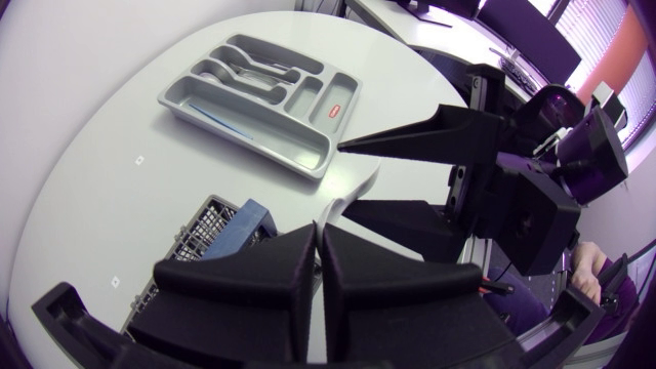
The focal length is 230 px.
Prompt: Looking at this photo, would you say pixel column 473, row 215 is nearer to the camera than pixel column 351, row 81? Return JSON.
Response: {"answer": true}

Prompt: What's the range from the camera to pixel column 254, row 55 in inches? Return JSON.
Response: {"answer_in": 20.9}

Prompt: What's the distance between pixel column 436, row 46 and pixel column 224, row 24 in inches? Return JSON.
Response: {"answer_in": 33.5}

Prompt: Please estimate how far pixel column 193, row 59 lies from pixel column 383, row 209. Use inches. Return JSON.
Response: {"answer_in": 24.1}

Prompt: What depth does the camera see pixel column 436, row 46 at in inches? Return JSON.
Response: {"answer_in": 32.4}

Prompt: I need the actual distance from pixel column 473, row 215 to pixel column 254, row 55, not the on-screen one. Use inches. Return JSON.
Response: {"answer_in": 22.9}

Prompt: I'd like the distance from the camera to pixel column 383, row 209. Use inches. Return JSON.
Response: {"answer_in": 5.4}

